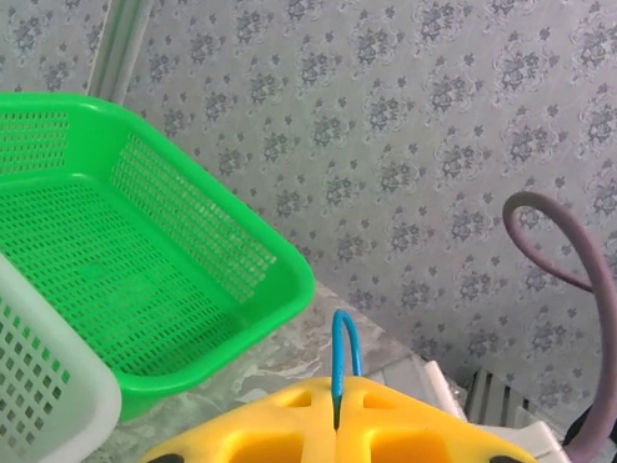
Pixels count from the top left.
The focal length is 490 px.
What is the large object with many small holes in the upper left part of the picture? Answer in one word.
Basket
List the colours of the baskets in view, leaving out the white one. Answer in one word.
Green
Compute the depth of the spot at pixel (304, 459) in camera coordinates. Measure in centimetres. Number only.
6.4
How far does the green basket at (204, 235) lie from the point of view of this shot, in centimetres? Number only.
56.3
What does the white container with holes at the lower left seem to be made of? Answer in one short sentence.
It seems to be made of plastic.
